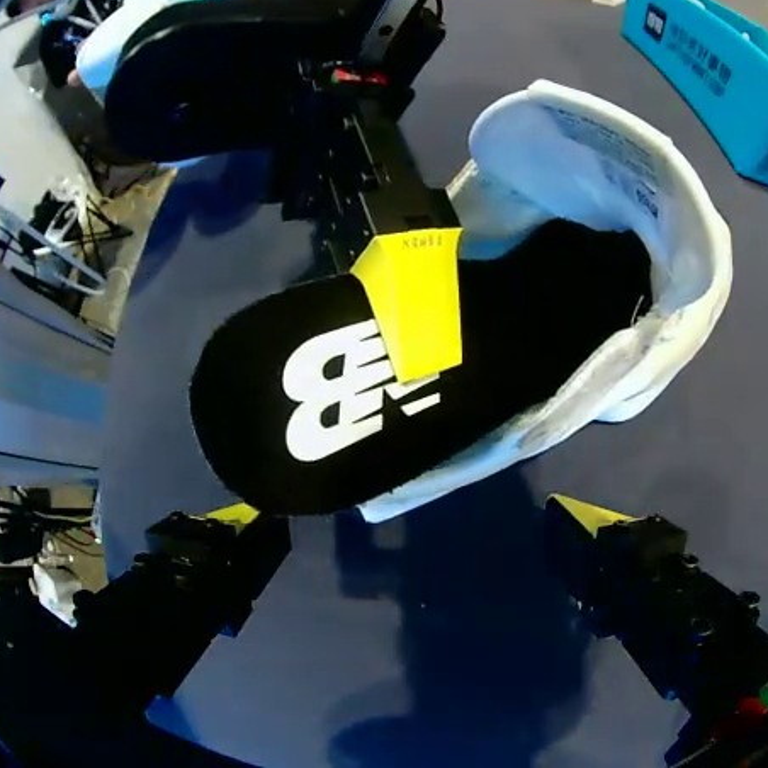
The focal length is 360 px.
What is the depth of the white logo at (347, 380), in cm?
9.5
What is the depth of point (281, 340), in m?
0.083
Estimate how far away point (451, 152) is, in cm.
25.4
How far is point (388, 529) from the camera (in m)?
0.188
